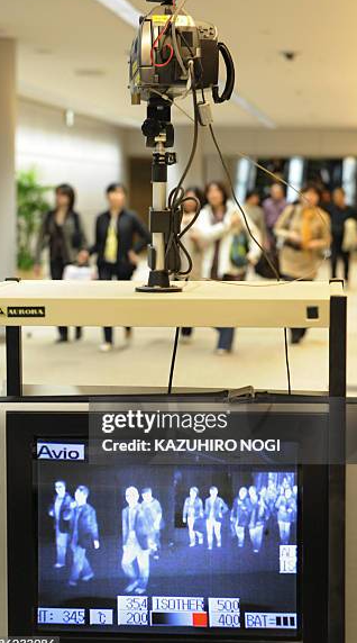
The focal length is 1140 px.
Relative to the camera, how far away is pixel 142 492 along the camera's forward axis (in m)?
2.17

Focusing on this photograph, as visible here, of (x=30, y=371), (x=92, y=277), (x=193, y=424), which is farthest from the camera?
(x=92, y=277)

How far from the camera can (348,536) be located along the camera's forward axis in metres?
2.41

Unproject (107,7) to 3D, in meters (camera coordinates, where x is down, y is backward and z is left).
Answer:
(-3.34, -12.09, 0.76)

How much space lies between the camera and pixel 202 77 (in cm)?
223

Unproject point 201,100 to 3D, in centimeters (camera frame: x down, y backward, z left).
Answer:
(-45, -231, -5)

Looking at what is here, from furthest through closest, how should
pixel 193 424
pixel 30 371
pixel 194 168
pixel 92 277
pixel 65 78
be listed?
pixel 194 168 > pixel 65 78 > pixel 92 277 > pixel 30 371 > pixel 193 424

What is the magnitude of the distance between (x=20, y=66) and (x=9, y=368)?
15.7m

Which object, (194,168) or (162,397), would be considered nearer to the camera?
(162,397)

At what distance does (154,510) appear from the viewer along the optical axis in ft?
7.13

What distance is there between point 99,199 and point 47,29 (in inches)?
663

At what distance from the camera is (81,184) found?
93.5ft

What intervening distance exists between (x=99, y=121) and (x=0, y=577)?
2896 centimetres

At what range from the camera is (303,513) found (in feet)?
7.07

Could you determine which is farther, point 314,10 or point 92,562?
point 314,10

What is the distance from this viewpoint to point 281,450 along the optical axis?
2134 mm

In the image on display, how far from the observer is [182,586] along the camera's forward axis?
2198 millimetres

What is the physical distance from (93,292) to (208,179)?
32.6 m

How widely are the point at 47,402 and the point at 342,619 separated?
0.70 metres

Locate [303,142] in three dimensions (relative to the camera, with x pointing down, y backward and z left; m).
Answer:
(-5.19, -32.91, -3.63)

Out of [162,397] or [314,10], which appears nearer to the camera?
[162,397]

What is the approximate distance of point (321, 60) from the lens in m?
16.1

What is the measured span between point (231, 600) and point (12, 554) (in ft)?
1.42
